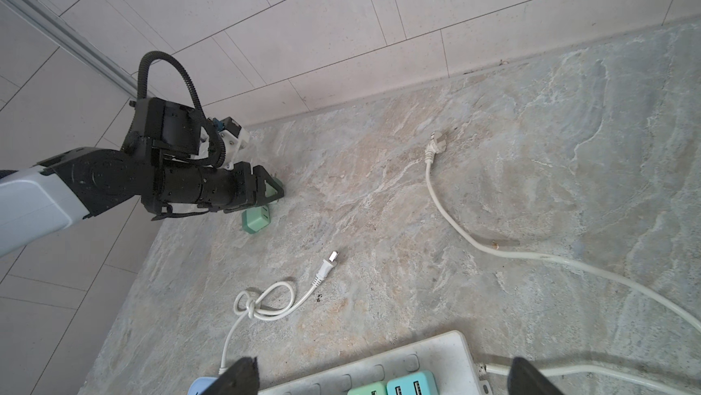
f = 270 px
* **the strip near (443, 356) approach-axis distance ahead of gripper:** 139 mm
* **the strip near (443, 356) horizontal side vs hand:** right
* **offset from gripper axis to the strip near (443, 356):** right: 69 mm and down: 174 mm
